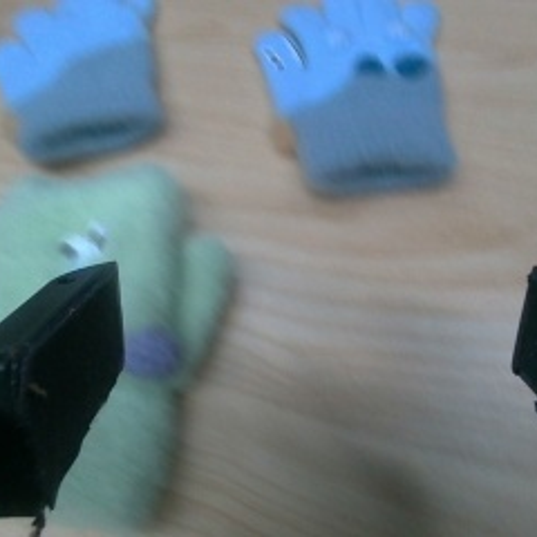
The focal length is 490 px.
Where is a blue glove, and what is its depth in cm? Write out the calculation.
Pixel: (347, 61)
Edges: (273, 104), (439, 85)
Span in pixels = sqrt((439 - 273)^2 + (104 - 85)^2) = 167 px
Physical span ≈ 6.9 cm
Depth = focal length * physical span / span in pixels = 490 * 6.9 / 167 = 20.2 cm
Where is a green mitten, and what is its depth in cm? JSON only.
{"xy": [63, 224], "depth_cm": 15.8}
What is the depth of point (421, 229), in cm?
17.5
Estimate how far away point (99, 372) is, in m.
0.082
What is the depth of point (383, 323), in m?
0.158
